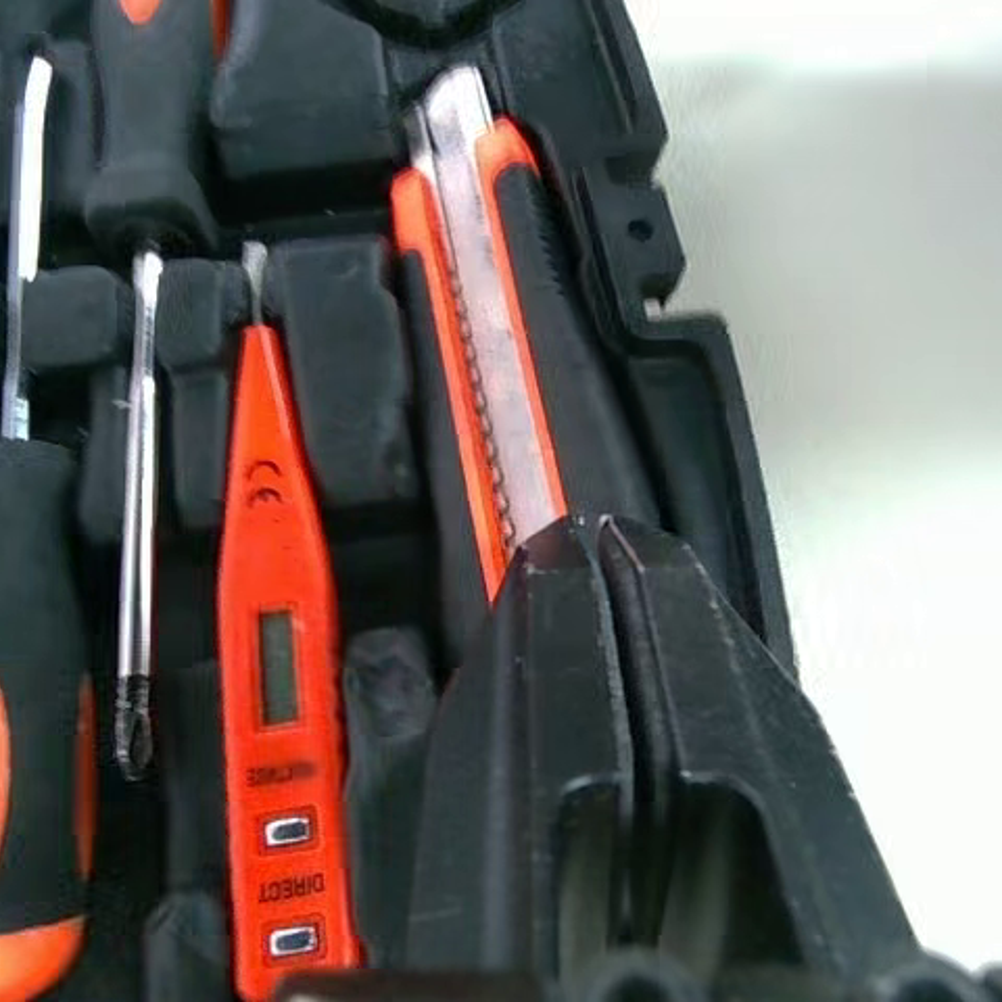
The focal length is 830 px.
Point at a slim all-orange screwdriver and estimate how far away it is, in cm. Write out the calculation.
Location: (278, 692)
Opposite edges: (220, 624), (337, 618)
Span in pixels = √((337 − 220)² + (624 − 618)²) = 117 px
Actual span ≈ 1.7 cm
Distance = focal length × actual span / span in pixels = 830 × 1.7 / 117 = 12.1 cm
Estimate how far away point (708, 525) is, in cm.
13.1
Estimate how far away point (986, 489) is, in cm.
15.4
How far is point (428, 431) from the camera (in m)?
0.139
